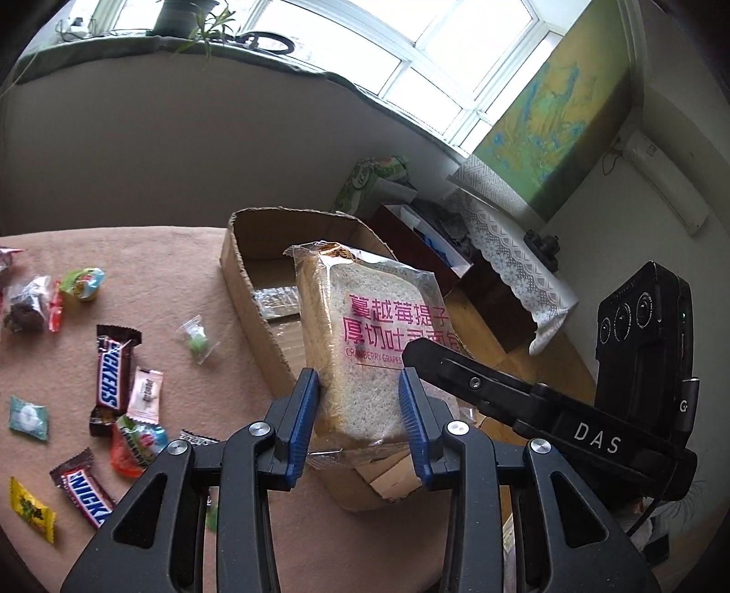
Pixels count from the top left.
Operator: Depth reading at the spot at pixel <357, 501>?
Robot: ~14.1 cm
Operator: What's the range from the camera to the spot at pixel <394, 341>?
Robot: ~13.7 cm
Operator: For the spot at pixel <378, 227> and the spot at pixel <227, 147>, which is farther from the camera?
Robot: The spot at pixel <378, 227>
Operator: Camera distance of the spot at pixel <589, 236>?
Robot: ~159.4 cm
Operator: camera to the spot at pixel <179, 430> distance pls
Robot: ~14.8 cm
